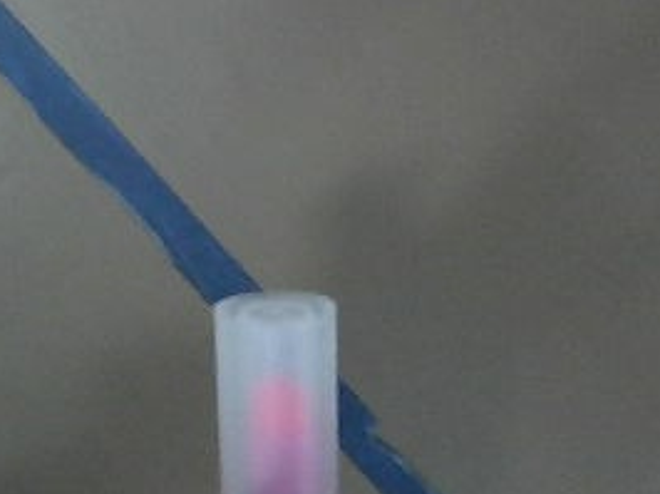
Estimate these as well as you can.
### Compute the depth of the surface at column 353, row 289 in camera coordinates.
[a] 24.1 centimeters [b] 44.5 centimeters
a

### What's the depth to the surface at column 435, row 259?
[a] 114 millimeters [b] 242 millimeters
b

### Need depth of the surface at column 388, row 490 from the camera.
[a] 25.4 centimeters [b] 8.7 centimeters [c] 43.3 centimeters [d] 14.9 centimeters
a

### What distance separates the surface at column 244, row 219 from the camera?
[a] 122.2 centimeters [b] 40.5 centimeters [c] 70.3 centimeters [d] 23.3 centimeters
d

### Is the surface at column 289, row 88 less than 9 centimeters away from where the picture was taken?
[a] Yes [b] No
b

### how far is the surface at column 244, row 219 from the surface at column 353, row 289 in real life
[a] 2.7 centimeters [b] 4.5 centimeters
a

